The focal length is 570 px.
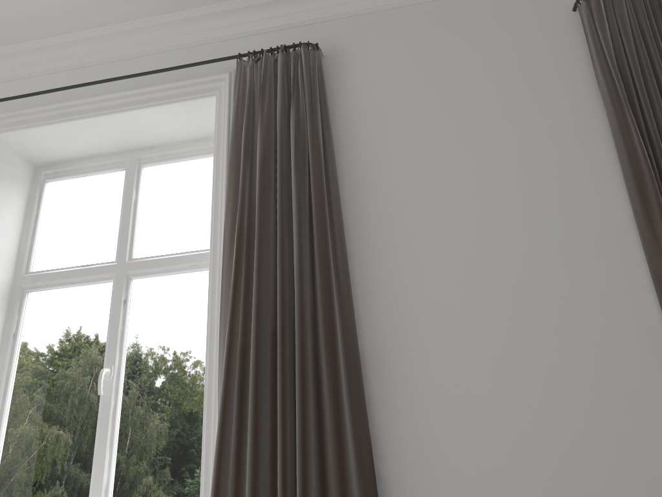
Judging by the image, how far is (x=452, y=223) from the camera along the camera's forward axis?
2.07 meters

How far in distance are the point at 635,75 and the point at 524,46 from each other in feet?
1.45

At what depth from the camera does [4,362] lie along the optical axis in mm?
2580

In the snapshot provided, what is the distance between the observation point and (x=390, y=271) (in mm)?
2048

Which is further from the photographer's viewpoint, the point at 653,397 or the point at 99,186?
the point at 99,186

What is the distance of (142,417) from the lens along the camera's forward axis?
2388mm

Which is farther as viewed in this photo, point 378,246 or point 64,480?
point 64,480

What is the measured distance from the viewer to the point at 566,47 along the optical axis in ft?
7.46

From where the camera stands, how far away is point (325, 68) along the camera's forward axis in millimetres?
2471

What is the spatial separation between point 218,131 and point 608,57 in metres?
1.57

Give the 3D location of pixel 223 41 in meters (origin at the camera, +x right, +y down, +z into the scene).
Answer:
(-0.50, -0.96, 2.65)

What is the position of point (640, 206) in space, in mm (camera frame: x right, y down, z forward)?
(1030, -141, 1909)

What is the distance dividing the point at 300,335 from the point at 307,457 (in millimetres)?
372

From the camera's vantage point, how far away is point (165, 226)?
2.74m

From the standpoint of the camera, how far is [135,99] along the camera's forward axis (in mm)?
2639

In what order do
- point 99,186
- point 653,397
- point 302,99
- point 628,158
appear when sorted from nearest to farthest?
1. point 653,397
2. point 628,158
3. point 302,99
4. point 99,186

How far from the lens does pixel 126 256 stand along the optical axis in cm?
268

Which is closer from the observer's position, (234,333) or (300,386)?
(300,386)

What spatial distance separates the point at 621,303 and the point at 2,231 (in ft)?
8.68

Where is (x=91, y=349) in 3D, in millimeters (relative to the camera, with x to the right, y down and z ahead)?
(-1070, 452, 2560)

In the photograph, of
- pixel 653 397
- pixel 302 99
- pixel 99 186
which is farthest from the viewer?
pixel 99 186

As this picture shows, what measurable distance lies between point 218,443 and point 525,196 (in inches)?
52.7

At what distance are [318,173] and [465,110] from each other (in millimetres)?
643
